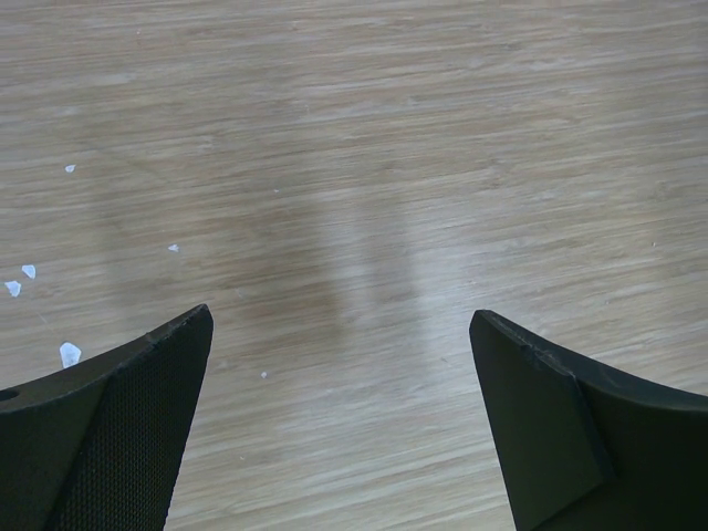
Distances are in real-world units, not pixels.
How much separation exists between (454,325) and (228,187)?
0.138 meters

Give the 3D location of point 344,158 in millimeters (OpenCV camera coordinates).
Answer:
(-5, -56, 224)

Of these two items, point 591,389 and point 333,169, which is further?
point 333,169

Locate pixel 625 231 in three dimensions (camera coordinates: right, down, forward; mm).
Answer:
(157, -21, 250)

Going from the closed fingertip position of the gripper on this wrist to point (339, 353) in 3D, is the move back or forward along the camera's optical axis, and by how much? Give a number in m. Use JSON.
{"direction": "forward", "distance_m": 0.076}

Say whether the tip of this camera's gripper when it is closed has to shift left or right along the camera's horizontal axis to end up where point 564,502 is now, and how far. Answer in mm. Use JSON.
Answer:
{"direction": "right", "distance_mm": 47}

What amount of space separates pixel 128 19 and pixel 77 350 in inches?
6.31

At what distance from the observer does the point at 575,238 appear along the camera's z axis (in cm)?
24.5

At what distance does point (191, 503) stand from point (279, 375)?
0.077 metres

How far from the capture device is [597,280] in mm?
248

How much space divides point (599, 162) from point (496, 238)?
0.253ft

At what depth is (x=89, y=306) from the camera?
206 mm

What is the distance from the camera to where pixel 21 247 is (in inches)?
7.90

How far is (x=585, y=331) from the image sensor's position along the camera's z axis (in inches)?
9.74

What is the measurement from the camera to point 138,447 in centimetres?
9.8

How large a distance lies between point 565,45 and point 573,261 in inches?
4.78

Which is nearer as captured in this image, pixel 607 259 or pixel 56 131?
pixel 56 131

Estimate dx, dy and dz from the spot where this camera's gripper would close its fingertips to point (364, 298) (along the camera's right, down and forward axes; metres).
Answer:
(0.008, -0.003, 0.077)

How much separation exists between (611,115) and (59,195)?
29.5 centimetres

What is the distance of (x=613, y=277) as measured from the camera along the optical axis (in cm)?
24.9

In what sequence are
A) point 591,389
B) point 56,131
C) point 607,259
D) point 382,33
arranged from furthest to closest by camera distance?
point 607,259 → point 382,33 → point 56,131 → point 591,389

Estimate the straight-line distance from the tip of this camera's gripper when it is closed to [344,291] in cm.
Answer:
7.6

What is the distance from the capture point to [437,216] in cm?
23.2

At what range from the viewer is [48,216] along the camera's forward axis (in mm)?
202

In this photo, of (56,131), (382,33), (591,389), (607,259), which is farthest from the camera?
(607,259)

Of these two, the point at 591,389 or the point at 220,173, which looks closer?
the point at 591,389

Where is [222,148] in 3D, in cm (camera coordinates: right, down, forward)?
(-6.5, -5.9, 21.4)
